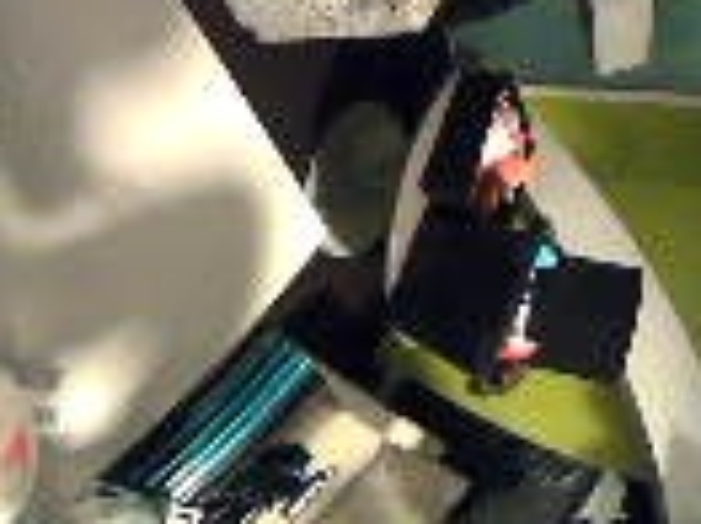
Q: depth from camera for the point at (45, 270)
Report lengths in inches. Round it. Answer in a sentence.
A: I'd say 8in.
Q: What's the z-distance of the point at (452, 211) from the camera, in inches? Round it. Tell me briefly.
A: About 42in.
Q: the depth at the point at (200, 152), in inches? Round it. Tell me briefly.
A: Somewhere near 10in.
Q: Give me the depth of the point at (462, 131). Report lengths in inches. Round it. Tell me briefly.
A: 39in from the camera.
Q: Find the distance between the point at (452, 211) and the point at (462, 131). Report lengths in inches. Round it. Answer in a sentence.
A: My estimate is 8in.
Q: What depth would a depth sensor at the camera report for the point at (280, 120), in inches? Round it. Tell me briefly.
A: Roughly 49in.
